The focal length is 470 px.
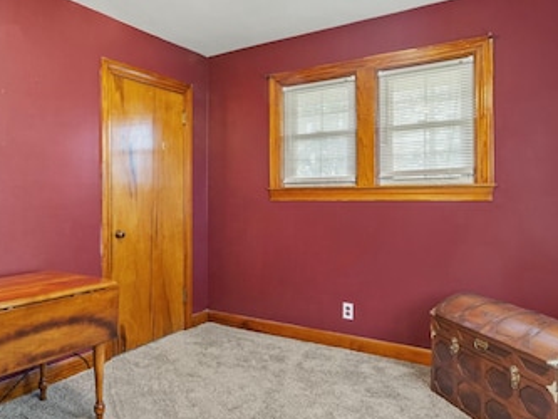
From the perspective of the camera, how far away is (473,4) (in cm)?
304

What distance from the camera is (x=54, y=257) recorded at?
2626 millimetres

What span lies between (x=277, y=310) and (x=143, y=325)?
1.05 metres

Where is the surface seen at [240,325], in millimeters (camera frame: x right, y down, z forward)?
(-342, 955, 3867)

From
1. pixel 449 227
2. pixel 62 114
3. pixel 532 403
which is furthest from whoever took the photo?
pixel 449 227

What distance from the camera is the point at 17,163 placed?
2398mm

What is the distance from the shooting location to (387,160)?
3.33 meters

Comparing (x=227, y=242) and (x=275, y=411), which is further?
(x=227, y=242)

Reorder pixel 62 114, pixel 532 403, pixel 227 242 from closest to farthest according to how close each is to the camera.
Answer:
pixel 532 403
pixel 62 114
pixel 227 242

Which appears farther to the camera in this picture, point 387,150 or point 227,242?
point 227,242

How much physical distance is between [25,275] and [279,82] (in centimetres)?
234

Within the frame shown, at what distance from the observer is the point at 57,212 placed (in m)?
2.64

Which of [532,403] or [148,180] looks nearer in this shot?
[532,403]

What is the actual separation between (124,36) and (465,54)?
7.25ft

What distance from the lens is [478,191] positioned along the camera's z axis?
3.06m

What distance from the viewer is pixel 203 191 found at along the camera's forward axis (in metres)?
3.96

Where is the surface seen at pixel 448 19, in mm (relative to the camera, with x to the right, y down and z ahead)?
(1024, -1192, 3101)

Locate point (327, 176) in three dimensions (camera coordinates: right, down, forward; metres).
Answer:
(0.33, -0.24, 3.54)

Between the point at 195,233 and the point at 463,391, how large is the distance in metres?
2.20

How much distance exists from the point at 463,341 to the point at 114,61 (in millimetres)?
2659

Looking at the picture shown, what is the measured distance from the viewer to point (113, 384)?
260 cm

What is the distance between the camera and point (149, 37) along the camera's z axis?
3333 mm

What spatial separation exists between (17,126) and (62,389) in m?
1.50
